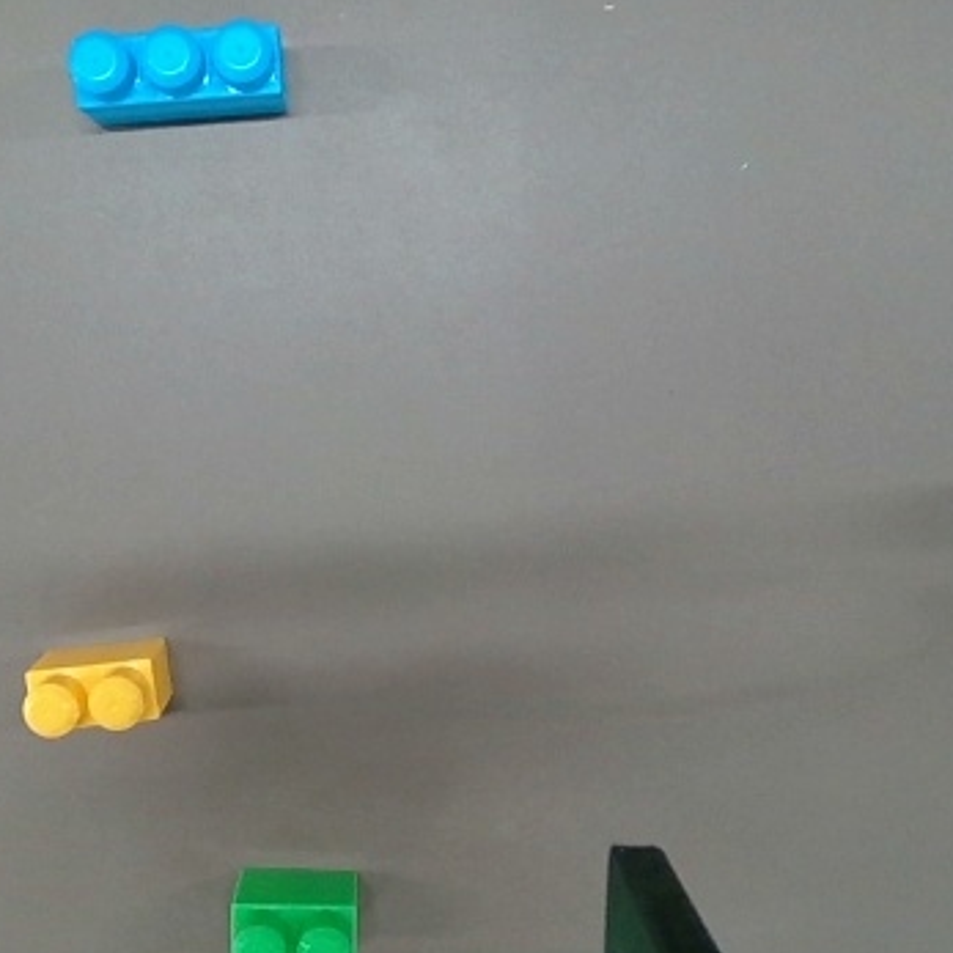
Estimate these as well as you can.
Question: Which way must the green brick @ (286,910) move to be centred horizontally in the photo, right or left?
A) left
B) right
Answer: B

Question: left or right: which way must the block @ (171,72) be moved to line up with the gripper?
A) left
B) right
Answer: B

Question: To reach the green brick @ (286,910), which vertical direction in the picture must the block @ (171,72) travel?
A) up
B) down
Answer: B

